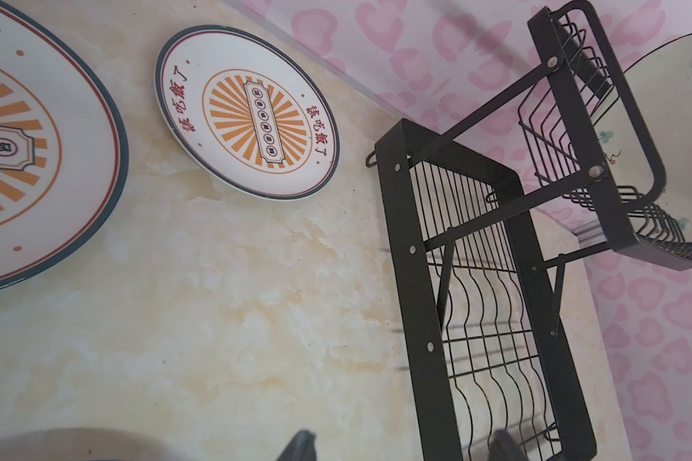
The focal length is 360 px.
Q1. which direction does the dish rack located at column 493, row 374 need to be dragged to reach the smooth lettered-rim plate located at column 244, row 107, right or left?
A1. Left.

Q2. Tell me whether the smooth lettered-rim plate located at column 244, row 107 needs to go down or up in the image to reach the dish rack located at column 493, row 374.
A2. Down.

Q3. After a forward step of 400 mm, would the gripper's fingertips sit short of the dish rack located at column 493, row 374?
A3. No.

